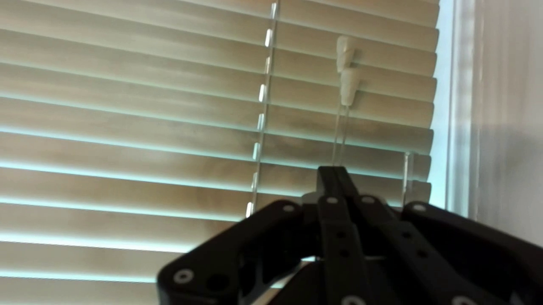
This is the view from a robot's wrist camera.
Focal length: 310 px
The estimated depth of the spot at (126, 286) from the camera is 18 cm.
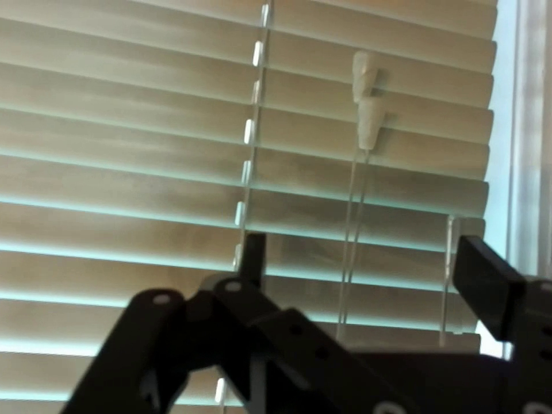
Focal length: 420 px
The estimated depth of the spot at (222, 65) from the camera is 19 cm.
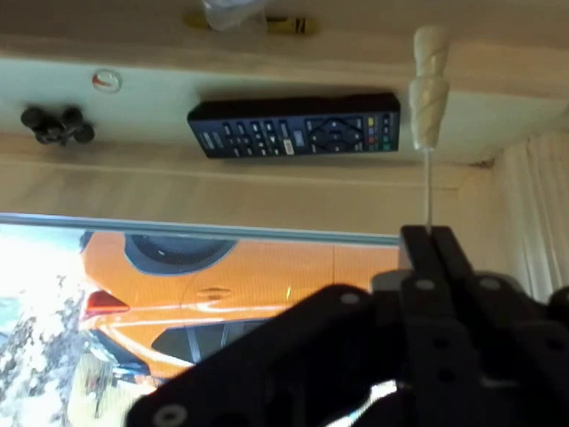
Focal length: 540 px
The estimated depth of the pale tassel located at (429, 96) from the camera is 18 cm.
